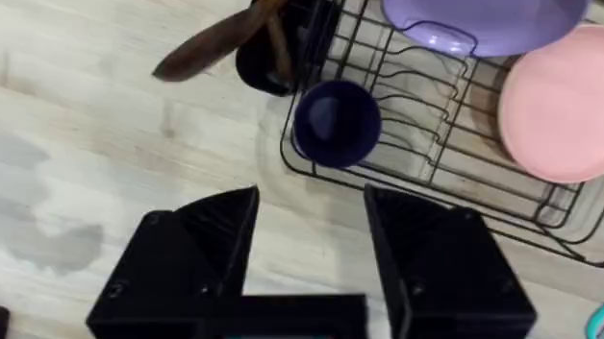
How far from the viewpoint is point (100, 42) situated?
1.355 feet

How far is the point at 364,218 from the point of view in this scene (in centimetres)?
46.6

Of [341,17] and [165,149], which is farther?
[165,149]

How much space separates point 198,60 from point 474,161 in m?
0.381

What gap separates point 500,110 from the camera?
391 millimetres

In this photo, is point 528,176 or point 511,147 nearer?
point 511,147

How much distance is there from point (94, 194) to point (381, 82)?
0.387 meters

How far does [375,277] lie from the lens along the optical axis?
1.587 ft

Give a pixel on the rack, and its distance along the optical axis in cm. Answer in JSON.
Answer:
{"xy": [447, 180], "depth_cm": 45.6}

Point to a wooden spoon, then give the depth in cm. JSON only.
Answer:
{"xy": [212, 40], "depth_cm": 19.5}

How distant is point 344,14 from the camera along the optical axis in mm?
410

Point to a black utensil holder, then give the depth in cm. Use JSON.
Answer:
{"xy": [275, 55], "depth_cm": 34.0}

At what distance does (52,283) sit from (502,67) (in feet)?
2.114

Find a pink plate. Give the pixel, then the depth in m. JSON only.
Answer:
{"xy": [563, 104], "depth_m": 0.411}

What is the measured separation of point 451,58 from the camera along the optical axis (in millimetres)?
421

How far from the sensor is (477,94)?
0.432 meters

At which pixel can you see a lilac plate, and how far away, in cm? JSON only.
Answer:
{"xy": [486, 21], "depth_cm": 36.6}

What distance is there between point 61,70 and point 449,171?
493mm

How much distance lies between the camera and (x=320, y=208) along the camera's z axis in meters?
0.462

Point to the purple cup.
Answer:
[337,123]

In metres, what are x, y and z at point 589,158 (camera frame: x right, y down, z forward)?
(0.347, -0.013, 0.419)

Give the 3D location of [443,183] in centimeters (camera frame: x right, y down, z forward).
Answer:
(18.5, 1.9, 45.7)
